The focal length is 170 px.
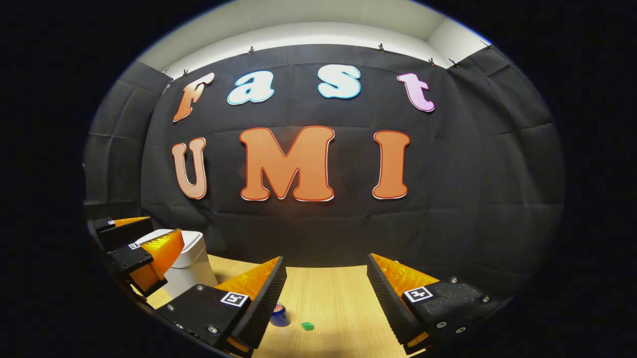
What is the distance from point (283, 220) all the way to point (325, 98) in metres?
0.569

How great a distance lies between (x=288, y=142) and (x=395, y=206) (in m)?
0.496

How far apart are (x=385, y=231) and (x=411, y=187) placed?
0.229 metres

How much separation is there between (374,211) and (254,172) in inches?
19.05

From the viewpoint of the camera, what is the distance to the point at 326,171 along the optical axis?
1.892 ft

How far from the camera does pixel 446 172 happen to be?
0.572 meters

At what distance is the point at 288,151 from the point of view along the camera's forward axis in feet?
1.874

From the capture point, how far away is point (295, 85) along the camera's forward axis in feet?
1.899

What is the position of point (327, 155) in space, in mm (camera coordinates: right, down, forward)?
(31, -93, 574)

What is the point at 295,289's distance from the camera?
46.7cm

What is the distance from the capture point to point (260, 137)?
567 millimetres

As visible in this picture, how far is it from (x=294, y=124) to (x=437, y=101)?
2.337 feet

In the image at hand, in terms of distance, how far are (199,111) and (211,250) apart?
78.8cm

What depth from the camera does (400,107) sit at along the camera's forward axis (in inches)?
22.51

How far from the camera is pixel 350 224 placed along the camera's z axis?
1.955 feet

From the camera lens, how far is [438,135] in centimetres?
57.2

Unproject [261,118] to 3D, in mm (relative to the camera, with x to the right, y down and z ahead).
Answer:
(-222, -273, 574)

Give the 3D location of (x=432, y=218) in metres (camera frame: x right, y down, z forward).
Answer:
(0.507, 0.195, 0.580)
